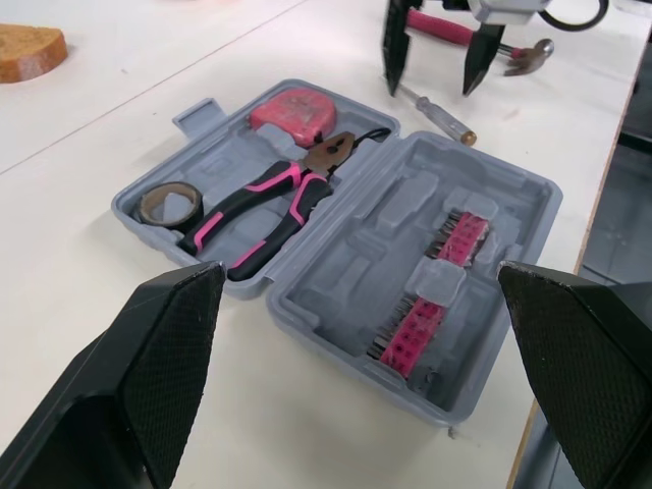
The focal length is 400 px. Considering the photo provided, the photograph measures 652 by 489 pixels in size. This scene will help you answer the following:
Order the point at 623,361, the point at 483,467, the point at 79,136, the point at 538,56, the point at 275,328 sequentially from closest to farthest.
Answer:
the point at 623,361, the point at 483,467, the point at 275,328, the point at 79,136, the point at 538,56

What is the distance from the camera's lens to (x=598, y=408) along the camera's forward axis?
0.067 metres

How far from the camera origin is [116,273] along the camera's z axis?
244 millimetres

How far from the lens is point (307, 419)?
19.7 centimetres

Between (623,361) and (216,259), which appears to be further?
(216,259)

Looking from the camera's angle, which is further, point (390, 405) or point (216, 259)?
point (216, 259)

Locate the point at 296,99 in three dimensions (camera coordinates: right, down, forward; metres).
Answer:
(-0.028, -0.121, 0.336)

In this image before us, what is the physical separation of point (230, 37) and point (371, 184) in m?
0.287

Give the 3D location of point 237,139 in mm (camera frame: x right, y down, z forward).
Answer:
(-73, -83, 317)

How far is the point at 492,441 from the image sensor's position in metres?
0.196

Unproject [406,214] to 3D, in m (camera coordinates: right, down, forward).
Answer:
(0.052, -0.020, 0.272)

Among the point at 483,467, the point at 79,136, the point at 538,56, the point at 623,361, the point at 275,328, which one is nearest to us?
the point at 623,361

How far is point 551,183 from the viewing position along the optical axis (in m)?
0.289

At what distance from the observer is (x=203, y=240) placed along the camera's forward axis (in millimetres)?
249

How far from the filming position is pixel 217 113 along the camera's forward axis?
31.5 centimetres

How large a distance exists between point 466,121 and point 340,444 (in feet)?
0.957

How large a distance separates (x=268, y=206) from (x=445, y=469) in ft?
0.605

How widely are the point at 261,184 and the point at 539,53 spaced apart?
34.9 cm

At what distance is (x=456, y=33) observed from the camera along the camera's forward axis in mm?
449

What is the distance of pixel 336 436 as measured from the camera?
19.3 centimetres

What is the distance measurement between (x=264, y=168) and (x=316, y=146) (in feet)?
0.150

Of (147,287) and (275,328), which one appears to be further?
(275,328)

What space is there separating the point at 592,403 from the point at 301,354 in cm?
16.4
